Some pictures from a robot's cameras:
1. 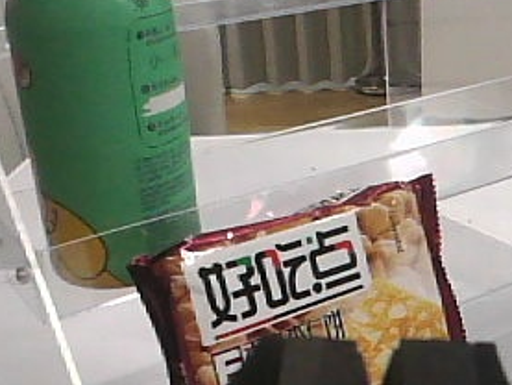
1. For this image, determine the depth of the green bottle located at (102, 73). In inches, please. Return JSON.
{"estimate_in": 14.3}
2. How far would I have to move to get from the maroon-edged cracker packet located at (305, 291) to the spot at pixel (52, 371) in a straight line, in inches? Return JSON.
{"estimate_in": 8.7}
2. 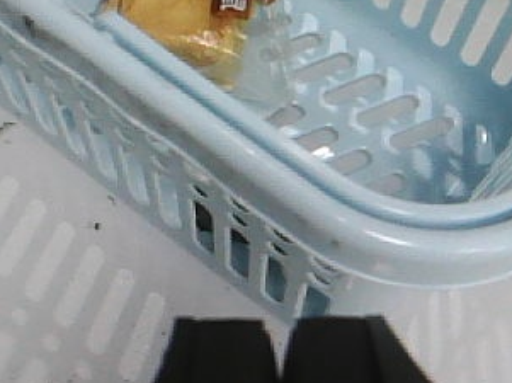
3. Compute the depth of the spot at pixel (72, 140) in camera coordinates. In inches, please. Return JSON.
{"estimate_in": 15.6}
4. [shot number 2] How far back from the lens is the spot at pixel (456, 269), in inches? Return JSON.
{"estimate_in": 8.6}
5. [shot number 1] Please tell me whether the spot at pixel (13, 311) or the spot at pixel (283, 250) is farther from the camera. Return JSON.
{"estimate": "spot at pixel (13, 311)"}
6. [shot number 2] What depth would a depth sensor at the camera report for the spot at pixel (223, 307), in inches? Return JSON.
{"estimate_in": 15.7}
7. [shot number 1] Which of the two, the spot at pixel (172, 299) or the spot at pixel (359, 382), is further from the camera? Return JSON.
{"estimate": "spot at pixel (172, 299)"}
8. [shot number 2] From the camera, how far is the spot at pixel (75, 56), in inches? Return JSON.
{"estimate_in": 9.5}
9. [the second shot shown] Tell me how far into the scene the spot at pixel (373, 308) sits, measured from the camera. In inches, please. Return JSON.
{"estimate_in": 13.4}
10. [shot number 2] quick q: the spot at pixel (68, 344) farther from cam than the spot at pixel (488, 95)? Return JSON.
{"estimate": false}
